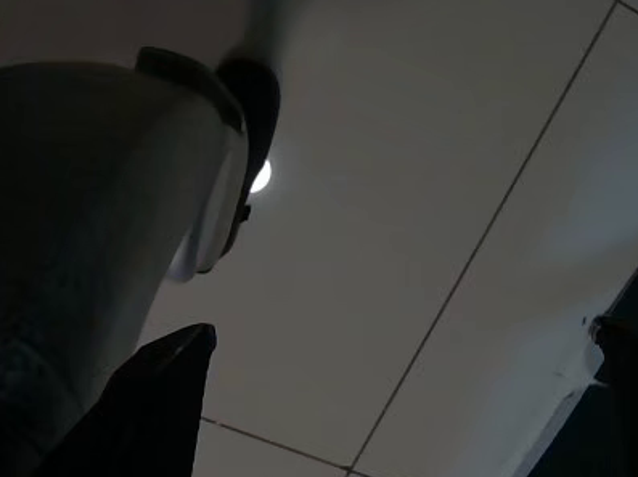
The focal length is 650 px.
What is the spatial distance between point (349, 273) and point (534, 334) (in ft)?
0.660

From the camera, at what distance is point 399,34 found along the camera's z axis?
1.835 ft

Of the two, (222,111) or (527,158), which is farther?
(527,158)

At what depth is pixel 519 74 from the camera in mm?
574

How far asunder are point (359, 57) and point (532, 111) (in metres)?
0.167

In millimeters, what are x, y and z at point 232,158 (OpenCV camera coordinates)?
(-40, -38, 306)

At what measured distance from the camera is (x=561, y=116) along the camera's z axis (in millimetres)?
588

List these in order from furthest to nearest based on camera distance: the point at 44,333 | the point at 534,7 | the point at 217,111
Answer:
the point at 534,7
the point at 217,111
the point at 44,333

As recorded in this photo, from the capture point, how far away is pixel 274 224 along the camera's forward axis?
24.22 inches

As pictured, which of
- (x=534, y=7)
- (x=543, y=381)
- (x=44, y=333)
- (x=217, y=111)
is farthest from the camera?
(x=543, y=381)

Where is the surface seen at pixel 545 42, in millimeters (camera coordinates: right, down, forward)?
(201, -174, 566)

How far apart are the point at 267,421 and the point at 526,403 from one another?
271 millimetres

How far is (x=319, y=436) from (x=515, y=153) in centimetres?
34.9

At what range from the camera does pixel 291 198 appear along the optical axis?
608 millimetres

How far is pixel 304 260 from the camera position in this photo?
627 mm

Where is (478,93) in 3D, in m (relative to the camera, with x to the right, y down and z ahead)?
(0.143, -0.130, 0.579)

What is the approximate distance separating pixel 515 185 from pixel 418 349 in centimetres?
18.9

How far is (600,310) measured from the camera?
0.649 meters

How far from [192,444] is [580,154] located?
0.576 m

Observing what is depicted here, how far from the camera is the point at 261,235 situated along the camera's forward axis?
24.36 inches

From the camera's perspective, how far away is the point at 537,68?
57.3 centimetres

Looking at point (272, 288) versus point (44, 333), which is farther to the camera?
point (272, 288)

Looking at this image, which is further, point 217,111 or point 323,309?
point 323,309
